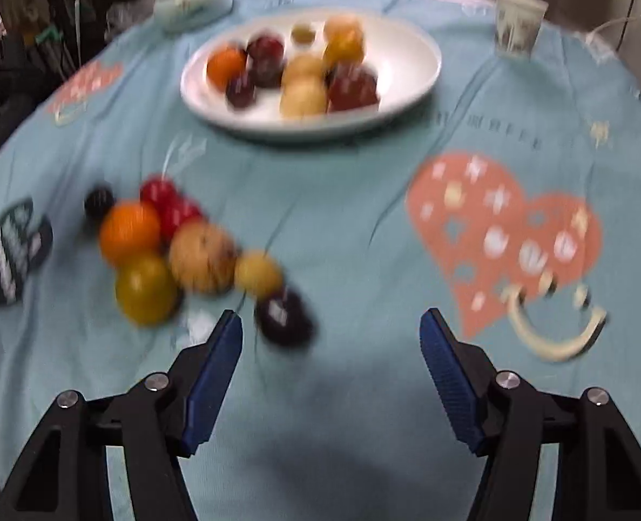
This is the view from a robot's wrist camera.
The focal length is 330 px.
Relative to the camera, the point at 126,362 is deeper than the point at 490,376 by 3.9 in.
In this image, the depth of the point at 373,437 is roughly 5.9 in.
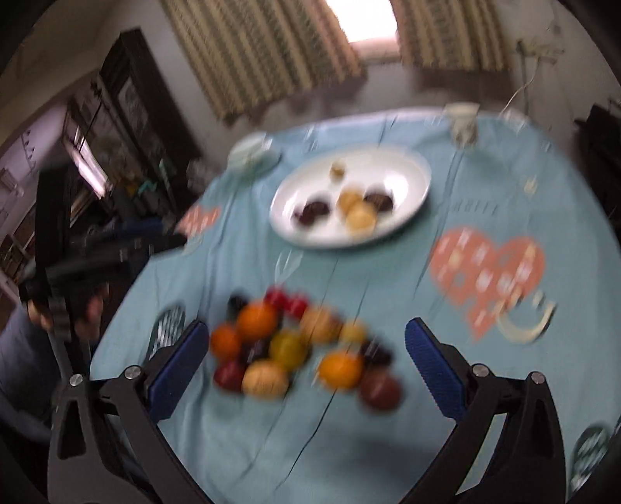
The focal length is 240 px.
Relative to the camera, the point at 391,61 is deeper than the point at 388,118 by 7.8 in.
In this image, the depth of the point at 448,241 is roughly 10.0 in.
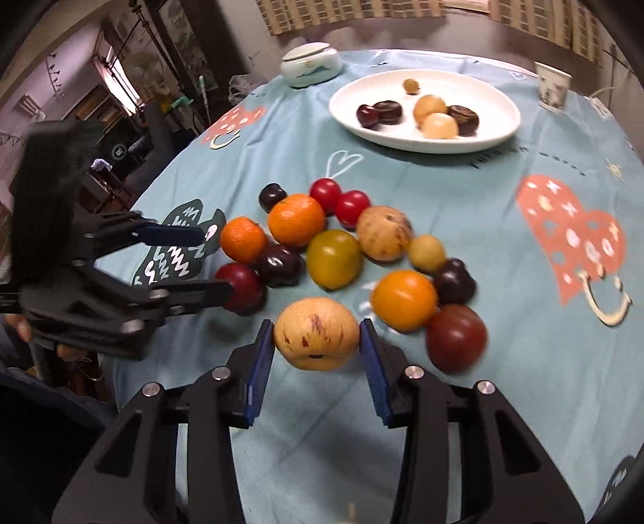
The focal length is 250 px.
Relative to the camera, the point at 475,255 is deeper than the point at 180,306 by 1.8 in.
In this image, the depth of the point at 300,224 is roughly 7.4 in.
